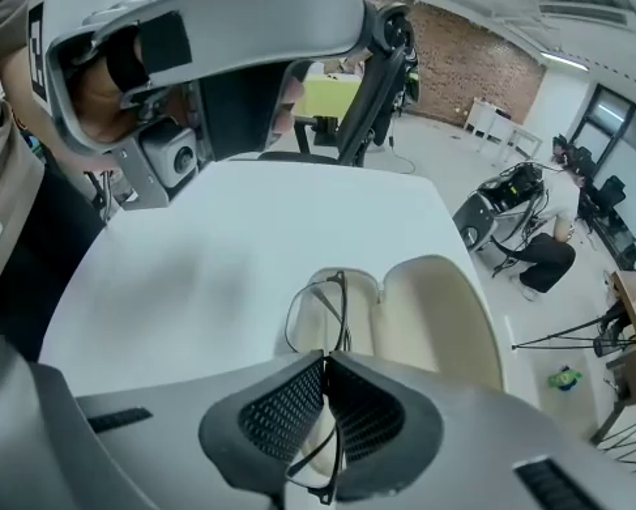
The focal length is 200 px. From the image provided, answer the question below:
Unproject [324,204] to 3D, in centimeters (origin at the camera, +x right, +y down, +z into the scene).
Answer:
(1.0, -7.6, 29.3)

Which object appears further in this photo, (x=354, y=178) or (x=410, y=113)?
(x=410, y=113)

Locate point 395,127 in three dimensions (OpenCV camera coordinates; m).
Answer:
(1.252, -2.112, 2.798)

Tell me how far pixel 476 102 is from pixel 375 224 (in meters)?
5.147

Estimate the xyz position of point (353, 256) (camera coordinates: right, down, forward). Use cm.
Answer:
(4.3, 0.2, 23.5)

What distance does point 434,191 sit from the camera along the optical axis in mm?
334

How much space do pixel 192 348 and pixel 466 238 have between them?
5.165 ft

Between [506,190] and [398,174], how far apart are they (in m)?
1.082

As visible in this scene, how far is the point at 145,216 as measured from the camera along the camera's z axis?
0.273 metres

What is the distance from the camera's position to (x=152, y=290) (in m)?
0.198

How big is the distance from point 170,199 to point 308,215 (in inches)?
7.45

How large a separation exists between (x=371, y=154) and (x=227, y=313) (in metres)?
2.426

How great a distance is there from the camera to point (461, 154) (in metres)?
2.447

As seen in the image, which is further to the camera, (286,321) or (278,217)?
(278,217)

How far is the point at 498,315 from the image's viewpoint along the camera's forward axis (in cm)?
101.3

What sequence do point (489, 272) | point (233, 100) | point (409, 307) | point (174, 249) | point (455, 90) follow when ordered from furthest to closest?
point (455, 90) → point (489, 272) → point (174, 249) → point (409, 307) → point (233, 100)

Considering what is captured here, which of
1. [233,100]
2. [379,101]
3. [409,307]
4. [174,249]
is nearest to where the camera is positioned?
[233,100]

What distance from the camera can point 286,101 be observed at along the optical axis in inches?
3.58

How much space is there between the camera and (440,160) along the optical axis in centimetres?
224.9

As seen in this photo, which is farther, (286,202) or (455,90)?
(455,90)

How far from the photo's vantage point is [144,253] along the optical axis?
0.755 feet

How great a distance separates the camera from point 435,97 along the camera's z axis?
3.040 meters
